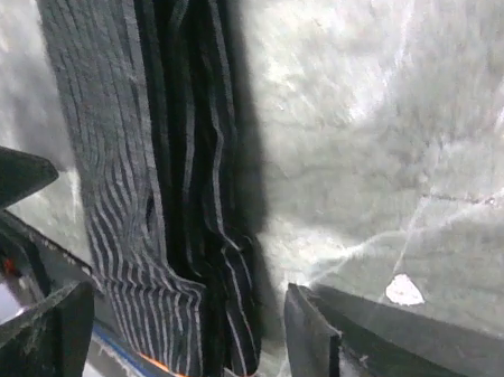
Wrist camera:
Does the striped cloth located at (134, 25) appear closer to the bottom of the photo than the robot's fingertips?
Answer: no
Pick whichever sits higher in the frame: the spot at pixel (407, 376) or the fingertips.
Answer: the fingertips
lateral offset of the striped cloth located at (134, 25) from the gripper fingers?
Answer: 14 millimetres to the left
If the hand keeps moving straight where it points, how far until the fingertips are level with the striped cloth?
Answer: about 43 millimetres
